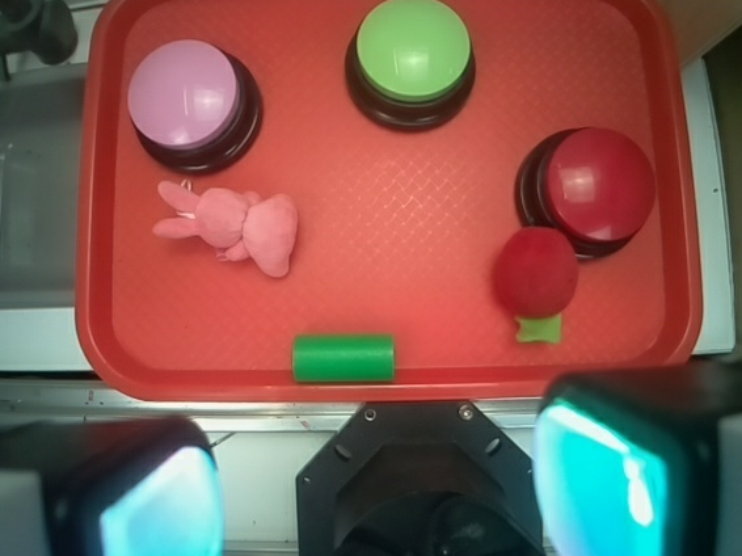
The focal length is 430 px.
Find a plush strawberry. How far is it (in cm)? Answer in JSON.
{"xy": [535, 270], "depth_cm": 24.9}
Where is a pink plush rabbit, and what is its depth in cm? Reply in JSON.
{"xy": [235, 224], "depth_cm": 26.2}
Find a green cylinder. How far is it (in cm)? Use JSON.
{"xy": [342, 357], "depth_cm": 25.6}
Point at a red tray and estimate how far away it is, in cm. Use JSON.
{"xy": [417, 346], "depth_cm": 28.5}
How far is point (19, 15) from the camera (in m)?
0.260
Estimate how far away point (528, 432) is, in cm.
28.4
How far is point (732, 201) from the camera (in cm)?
29.7
